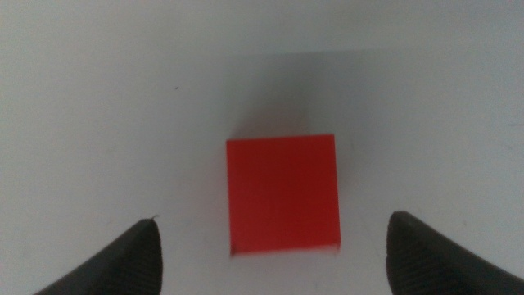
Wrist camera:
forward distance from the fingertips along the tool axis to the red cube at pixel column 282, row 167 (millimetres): 49
